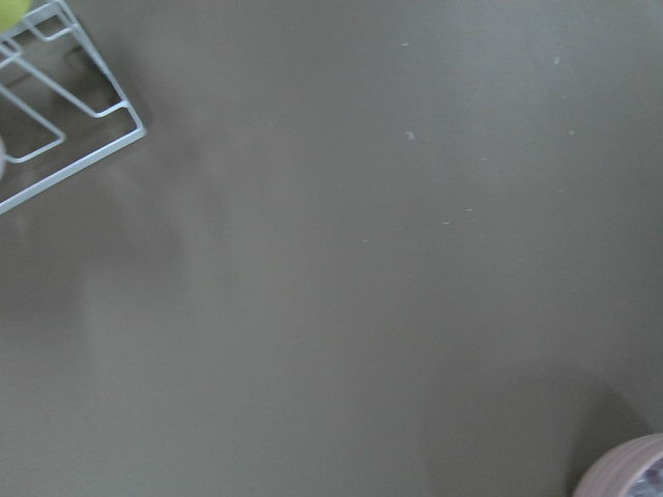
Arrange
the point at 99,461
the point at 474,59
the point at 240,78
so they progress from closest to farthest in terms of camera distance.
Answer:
the point at 99,461
the point at 240,78
the point at 474,59

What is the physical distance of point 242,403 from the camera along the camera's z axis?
392mm

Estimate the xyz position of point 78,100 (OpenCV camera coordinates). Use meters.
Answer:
(-0.190, -0.113, 0.360)

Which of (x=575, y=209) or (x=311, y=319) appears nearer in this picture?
(x=311, y=319)

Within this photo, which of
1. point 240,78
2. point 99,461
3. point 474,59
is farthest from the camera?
point 474,59

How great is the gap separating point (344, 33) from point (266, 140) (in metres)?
0.123

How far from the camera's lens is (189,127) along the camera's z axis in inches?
16.15

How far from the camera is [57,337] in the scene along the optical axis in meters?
0.382

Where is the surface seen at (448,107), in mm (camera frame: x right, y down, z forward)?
(106, -131, 439)

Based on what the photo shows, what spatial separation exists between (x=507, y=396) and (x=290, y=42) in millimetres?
364

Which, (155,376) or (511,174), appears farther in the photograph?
(511,174)

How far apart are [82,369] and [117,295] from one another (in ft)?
0.207

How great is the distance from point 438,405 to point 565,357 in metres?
0.123

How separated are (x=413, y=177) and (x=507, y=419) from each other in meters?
0.226

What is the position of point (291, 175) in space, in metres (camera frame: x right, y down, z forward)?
(-0.035, -0.066, 0.416)

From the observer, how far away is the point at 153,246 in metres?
0.397

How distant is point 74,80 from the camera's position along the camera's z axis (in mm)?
400

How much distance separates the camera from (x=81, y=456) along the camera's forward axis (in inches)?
14.75

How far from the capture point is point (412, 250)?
422mm

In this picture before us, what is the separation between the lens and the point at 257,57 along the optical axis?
423mm

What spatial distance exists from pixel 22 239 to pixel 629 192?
53.4 centimetres

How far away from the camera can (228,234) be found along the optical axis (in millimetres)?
405
